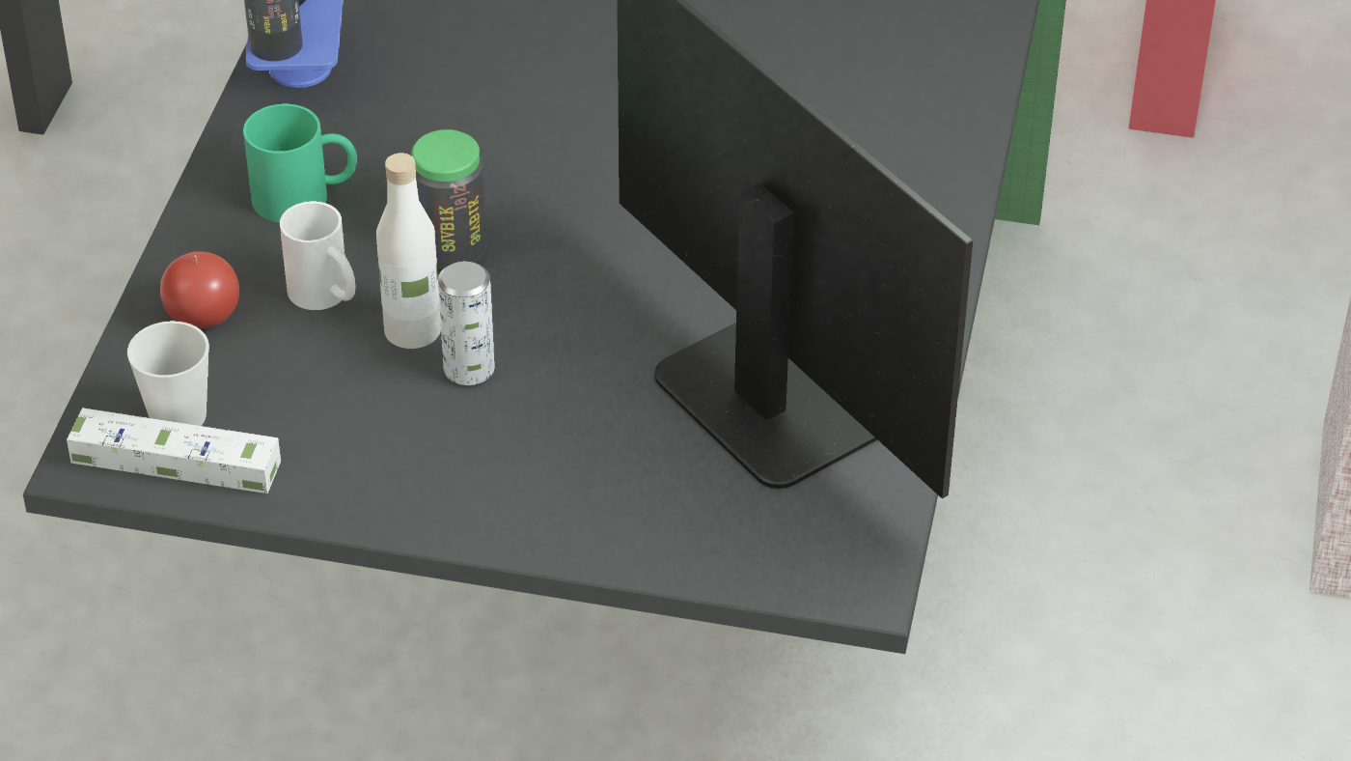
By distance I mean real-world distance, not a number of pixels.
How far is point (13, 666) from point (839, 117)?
129.7cm

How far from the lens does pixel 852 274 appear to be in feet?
9.740

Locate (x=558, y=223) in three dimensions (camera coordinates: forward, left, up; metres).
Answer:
(3.418, 0.129, 0.173)

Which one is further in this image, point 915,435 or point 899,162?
point 899,162

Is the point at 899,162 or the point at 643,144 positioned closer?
the point at 643,144

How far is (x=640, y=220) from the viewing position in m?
3.293

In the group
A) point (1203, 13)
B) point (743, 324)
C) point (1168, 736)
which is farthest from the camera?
point (1203, 13)

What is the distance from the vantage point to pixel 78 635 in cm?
400.2

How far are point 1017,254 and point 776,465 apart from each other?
1.475 metres

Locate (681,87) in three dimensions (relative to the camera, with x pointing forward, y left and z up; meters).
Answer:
(3.092, -0.006, 0.292)

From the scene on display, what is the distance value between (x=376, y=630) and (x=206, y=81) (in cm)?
117.1

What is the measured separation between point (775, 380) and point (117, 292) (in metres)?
1.600

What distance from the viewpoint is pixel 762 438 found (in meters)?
3.168

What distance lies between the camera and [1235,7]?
16.271ft

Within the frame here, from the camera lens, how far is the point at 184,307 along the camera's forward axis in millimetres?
3247

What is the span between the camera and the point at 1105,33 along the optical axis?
16.108 ft

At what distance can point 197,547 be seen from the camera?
4114mm

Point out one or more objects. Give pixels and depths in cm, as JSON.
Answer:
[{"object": "monitor", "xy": [788, 260], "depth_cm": 304.8}, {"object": "mug", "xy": [289, 158], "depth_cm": 335.3}]
